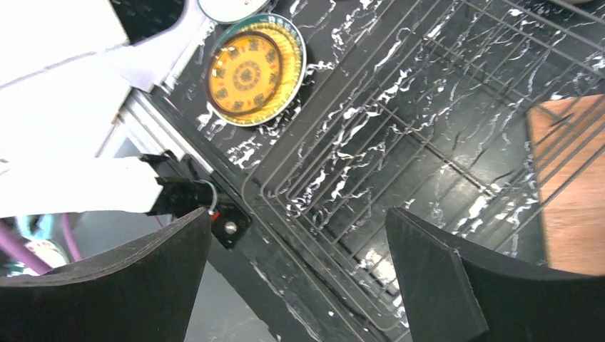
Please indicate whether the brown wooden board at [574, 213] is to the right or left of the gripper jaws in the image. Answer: right
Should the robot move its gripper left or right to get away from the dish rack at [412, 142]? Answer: left
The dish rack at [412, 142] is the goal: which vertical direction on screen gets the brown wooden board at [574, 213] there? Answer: up
